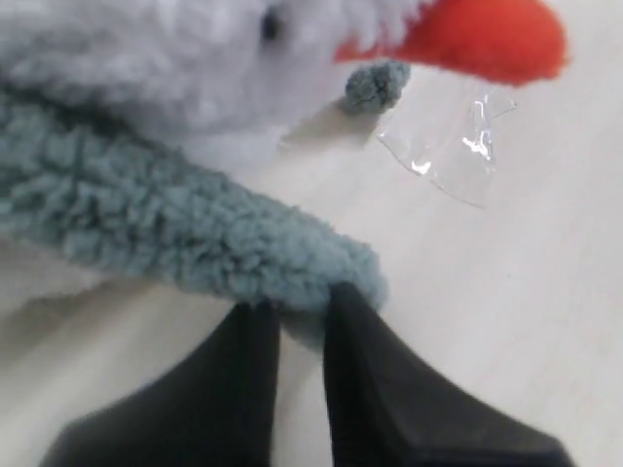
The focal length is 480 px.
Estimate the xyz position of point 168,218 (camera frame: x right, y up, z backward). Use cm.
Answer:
(-2.8, -0.1, -9.7)

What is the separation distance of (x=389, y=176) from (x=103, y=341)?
0.452 feet

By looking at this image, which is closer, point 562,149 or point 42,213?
point 42,213

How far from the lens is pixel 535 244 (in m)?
0.23

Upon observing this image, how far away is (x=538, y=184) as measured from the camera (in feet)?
0.81

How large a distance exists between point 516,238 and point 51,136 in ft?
0.67

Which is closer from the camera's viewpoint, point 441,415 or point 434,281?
point 441,415

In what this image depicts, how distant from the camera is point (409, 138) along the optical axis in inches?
9.32

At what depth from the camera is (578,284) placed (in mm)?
227

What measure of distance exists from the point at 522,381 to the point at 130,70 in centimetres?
19.1

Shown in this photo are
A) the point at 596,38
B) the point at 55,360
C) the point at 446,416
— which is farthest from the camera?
the point at 596,38

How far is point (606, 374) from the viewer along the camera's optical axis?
0.692ft

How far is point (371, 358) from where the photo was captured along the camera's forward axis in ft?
0.27

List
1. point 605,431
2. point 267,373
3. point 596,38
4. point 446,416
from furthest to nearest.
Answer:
point 596,38 > point 605,431 > point 267,373 > point 446,416

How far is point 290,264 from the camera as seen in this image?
0.11m

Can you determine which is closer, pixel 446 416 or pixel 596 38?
pixel 446 416

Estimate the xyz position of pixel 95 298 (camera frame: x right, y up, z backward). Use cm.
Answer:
(-7.7, -3.1, -17.3)

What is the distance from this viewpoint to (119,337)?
170 mm

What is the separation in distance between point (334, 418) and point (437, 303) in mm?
112

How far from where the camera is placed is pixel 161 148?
98 millimetres

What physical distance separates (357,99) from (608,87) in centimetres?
18.2

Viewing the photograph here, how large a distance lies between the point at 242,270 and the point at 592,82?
278mm

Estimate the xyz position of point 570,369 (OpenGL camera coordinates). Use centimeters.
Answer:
(11.2, -6.7, -20.7)
